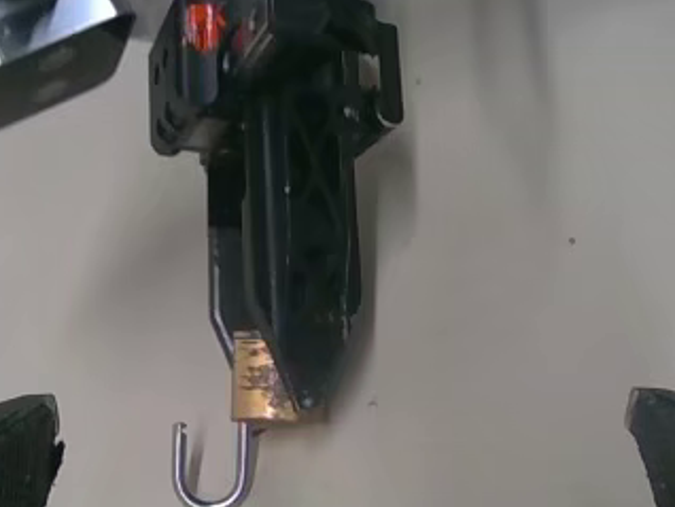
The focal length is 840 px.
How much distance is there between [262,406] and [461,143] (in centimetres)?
10.2

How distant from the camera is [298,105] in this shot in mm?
204

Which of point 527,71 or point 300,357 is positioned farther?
point 527,71

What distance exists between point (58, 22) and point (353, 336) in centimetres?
10.0

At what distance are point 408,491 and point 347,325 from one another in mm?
45

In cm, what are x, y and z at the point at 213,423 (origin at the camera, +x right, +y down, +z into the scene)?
(-3.2, 4.4, 20.8)

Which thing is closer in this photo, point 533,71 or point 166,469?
point 166,469

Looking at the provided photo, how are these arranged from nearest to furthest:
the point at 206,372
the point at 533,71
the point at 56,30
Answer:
the point at 56,30
the point at 206,372
the point at 533,71

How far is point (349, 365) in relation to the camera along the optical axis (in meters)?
0.206

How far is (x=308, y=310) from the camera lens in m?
0.198

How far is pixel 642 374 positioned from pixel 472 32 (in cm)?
15.2

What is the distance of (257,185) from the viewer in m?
0.200

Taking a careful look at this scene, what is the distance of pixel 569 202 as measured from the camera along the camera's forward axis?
0.219m

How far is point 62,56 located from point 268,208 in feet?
0.185

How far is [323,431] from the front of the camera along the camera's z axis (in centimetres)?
19.5

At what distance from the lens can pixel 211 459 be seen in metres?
0.201

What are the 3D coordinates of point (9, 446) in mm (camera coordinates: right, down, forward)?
(-34, 20, 83)

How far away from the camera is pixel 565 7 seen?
28.3cm

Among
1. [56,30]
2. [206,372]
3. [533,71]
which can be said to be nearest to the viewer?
[56,30]

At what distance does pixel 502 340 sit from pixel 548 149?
6.6 centimetres

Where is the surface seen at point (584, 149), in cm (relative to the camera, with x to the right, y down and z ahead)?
(6.5, -2.7, 23.1)

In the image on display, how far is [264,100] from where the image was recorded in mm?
203
